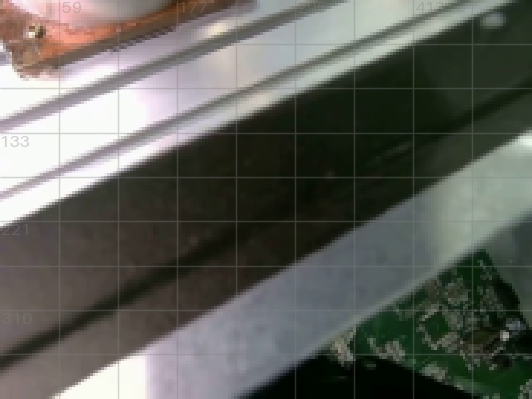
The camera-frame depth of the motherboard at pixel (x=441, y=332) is 18.0 centimeters.
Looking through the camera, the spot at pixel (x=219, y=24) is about 21.4 centimeters away.
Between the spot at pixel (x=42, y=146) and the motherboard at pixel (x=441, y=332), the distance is 24.7 centimeters.
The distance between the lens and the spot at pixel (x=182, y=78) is 20.5 centimeters.
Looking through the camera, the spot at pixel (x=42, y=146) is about 18.6 centimeters away.
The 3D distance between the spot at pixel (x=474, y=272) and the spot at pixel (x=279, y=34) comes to 19.1 centimeters.
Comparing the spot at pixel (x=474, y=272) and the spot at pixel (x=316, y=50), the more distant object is the spot at pixel (x=316, y=50).
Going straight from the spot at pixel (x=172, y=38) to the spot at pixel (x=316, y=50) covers 9.4 centimeters.
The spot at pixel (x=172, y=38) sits 20.8 centimeters from the camera.
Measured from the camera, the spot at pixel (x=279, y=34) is 21.9 centimeters away.
